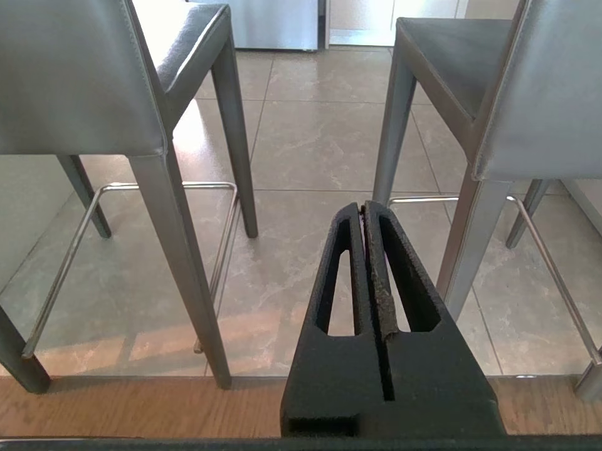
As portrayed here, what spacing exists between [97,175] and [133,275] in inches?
18.86

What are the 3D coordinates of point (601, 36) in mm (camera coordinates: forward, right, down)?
(302, 241, -152)

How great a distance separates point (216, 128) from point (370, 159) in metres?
0.60

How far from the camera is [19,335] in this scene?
0.73m

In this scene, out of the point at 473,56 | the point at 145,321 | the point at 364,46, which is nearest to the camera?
the point at 473,56

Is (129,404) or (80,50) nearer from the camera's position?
(80,50)

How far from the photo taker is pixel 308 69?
1.96m

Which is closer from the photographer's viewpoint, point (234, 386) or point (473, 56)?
point (473, 56)

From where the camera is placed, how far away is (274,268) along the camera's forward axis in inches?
40.62

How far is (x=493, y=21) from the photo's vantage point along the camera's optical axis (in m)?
0.66

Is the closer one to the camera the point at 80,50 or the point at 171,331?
the point at 80,50

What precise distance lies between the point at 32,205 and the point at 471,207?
1.10 metres

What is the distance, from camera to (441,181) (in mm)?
1290

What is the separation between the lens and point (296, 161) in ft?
4.55

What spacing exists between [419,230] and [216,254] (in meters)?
0.56

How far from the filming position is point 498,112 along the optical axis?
1.171 feet

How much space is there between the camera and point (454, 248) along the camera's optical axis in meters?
0.49

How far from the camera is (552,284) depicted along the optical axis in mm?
966

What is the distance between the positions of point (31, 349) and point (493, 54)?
90.5 cm

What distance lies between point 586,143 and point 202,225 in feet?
3.15

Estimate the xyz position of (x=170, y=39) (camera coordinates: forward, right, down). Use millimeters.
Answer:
(579, -182, -261)

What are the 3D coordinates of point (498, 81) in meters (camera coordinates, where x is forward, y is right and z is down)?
(0.348, 0.178, -0.130)

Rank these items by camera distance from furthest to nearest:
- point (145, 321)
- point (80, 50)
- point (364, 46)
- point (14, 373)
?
1. point (364, 46)
2. point (145, 321)
3. point (14, 373)
4. point (80, 50)
